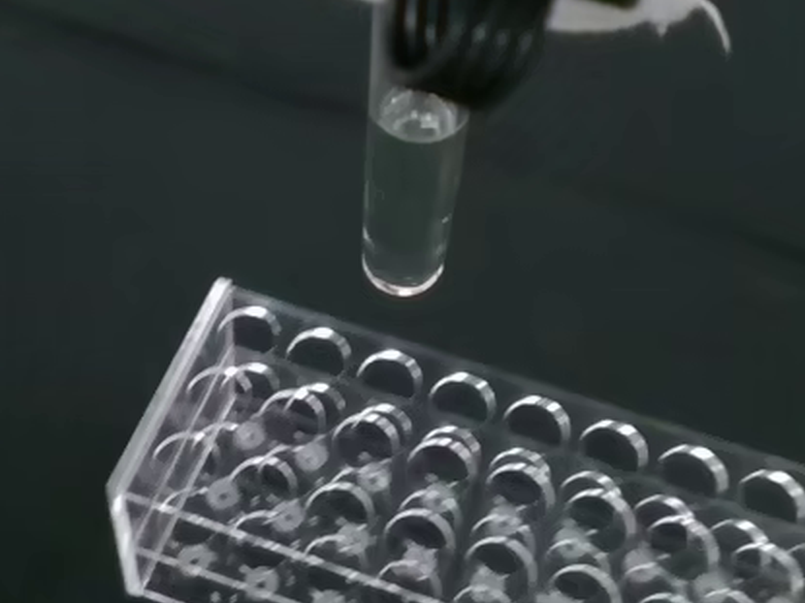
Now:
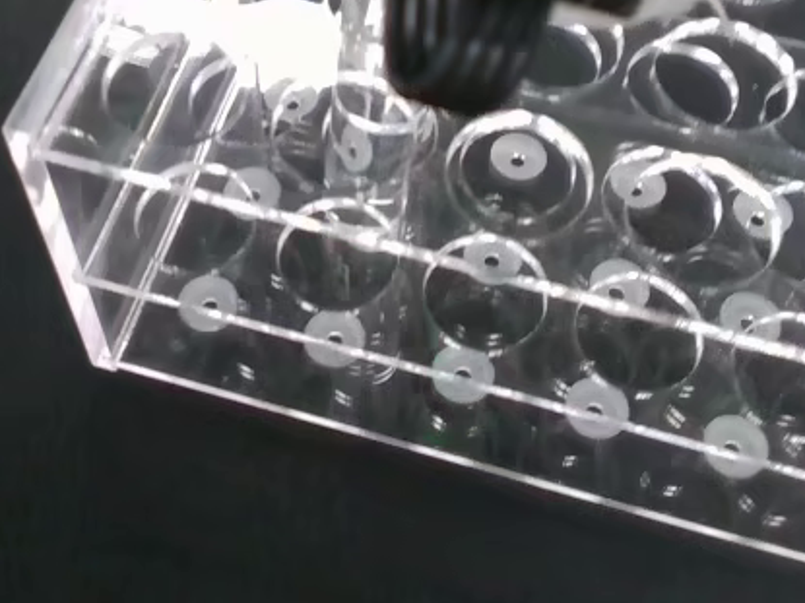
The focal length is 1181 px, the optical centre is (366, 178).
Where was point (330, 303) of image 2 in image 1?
[258, 564]
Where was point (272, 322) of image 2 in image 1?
[226, 575]
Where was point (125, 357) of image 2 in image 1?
[146, 587]
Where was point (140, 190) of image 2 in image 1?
[160, 510]
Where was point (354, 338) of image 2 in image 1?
[270, 585]
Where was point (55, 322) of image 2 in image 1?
[110, 566]
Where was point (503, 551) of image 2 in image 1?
out of view
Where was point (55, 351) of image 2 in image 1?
[109, 583]
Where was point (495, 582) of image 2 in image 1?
out of view
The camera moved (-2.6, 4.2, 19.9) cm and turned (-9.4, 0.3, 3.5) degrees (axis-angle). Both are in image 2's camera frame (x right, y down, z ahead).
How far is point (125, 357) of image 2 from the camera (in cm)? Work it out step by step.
Same point in image 1: (146, 587)
Lens distortion: small
Without the rotation = (146, 587) rotated by (9.4, -0.3, -3.5) degrees = (168, 392)
Disparity in x = 168 - 125 = 43 px
Pixels from centre = 168 - 366 = -198 px
Depth = (focal length · move right - pixels from centre · move ahead) / disparity = (1181 · (-2.6) - (-198) · 19.9) / 43 = (-3070.6 - (-3940.2)) / 43 = 869.6 / 43 = 20.2 cm
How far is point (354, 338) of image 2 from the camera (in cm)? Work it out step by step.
Same point in image 1: (270, 585)
Lens distortion: small
Without the rotation = (270, 585) rotated by (9.4, -0.3, -3.5) degrees = (286, 383)
Disparity in x = 286 - 354 = -68 px
Pixels from centre = 286 - 366 = -80 px
Depth = (focal length · move right - pixels from centre · move ahead) / disparity = (1181 · (-2.6) - (-80) · 19.9) / (-68) = (-3070.6 - (-1592)) / (-68) = -1478.6 / (-68) = 21.7 cm
